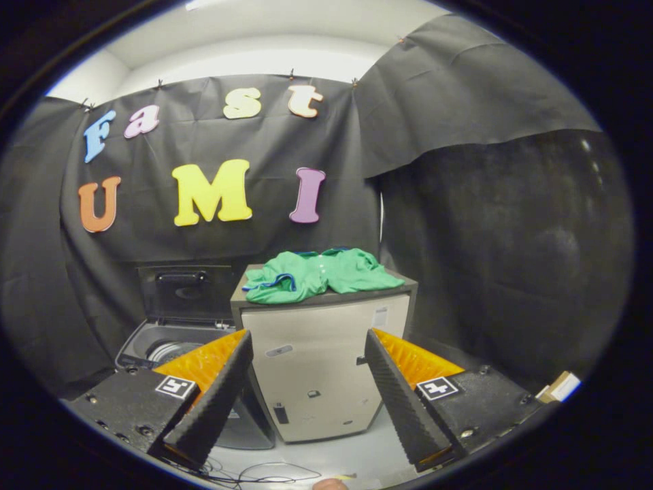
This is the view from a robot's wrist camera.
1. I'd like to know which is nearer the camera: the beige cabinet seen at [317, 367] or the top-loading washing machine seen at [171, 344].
The beige cabinet sits closer.
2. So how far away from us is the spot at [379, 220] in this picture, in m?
That's 1.049 m.
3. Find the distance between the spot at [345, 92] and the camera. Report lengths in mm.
Maybe 959 mm.
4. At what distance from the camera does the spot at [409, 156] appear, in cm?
Looks like 70.7 cm.
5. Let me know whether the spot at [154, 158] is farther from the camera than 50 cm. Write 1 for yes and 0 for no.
1
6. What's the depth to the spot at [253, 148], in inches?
Estimated at 34.6 in.
